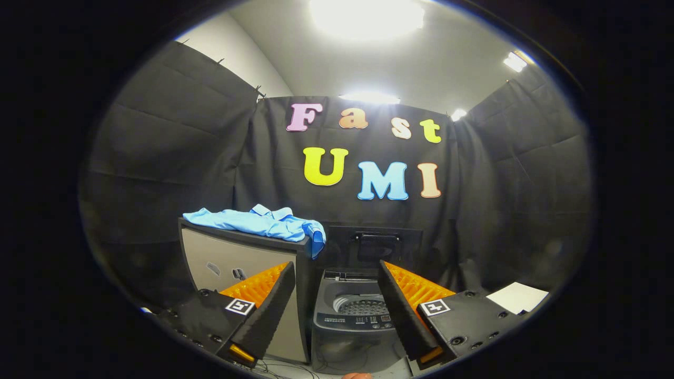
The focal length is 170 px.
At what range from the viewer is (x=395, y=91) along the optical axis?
82.62 inches

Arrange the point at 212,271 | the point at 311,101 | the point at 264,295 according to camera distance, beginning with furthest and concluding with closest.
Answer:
the point at 311,101 > the point at 212,271 > the point at 264,295

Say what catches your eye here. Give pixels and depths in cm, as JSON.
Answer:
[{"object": "cabinet", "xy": [237, 263], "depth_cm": 34.4}]

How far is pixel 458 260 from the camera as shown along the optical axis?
944 mm

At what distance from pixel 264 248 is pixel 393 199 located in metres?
0.967

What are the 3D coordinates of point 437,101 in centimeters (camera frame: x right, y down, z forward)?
(156.0, -178.5, 205.8)

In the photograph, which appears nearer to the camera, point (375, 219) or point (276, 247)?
point (276, 247)

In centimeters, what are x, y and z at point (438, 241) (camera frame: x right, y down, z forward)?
(72.9, 38.3, 111.2)

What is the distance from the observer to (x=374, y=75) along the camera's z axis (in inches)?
72.41

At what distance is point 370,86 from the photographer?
6.910 feet

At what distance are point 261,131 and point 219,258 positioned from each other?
44.24 inches

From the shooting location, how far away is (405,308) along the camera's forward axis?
0.074 meters

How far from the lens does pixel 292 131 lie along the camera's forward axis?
3.922ft

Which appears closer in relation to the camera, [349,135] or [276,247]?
[276,247]

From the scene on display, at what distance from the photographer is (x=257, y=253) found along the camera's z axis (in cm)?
34.4

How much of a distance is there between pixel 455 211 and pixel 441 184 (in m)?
0.258

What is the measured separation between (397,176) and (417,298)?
116.5 cm

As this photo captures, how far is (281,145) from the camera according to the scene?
1.158 m
